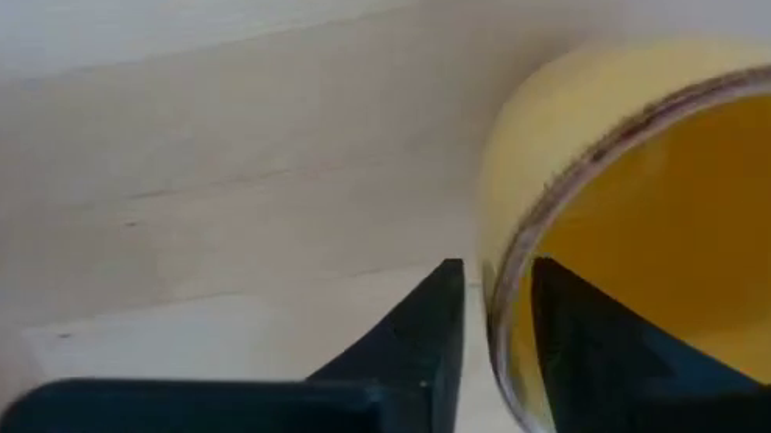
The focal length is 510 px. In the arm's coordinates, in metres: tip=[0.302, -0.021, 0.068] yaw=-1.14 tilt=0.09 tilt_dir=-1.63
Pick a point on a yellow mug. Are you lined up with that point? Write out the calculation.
Yellow mug: at (715, 168)
Spot straight below the gripper: (494, 276)
Gap right in the picture: about 0.083 m
Gap up in the picture: about 0.001 m
Picture right, in the arm's axes = (cos(yaw), sin(yaw)) = (cos(-1.14), sin(-1.14)) = (0.418, -0.909)
Picture up, in the arm's axes = (-sin(yaw), cos(yaw)) = (0.909, 0.418)
Move = gap right * picture right + gap up * picture up = 0.083 * (0.418, -0.909) + 0.001 * (0.909, 0.418) = (0.036, -0.075) m
Goal = tip + move = (0.302, -0.021) + (0.036, -0.075) = (0.338, -0.096) m
Distance to move = sqrt(0.036^2 + (-0.075)^2) = 0.083 m
Lined up (within 0.02 m)? 0.083 >= 0.02, so no
